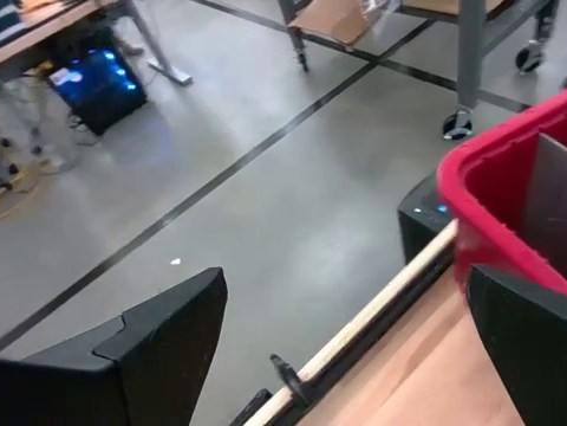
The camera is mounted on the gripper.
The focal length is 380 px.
- In this picture, how far from the camera is pixel (447, 368)? Measure in m.
- 0.42m
- What's the range from the camera to pixel (373, 290)? Measure in m.
- 1.36m
- Tell me how far into the scene pixel (131, 265) sits, measured from the camera. Measure in m.
- 1.83m
- Which of pixel (219, 162) and pixel (539, 55) is at the front, depth-wise?
- pixel (539, 55)
- Camera distance of pixel (331, 266)? Measure in m.
- 1.48m
- Work out how far pixel (0, 224) is from the camera's viewpoint. Measure in m.
- 2.40m
- Now find how far pixel (539, 55) is from pixel (131, 265). Measure in m.
- 2.12m
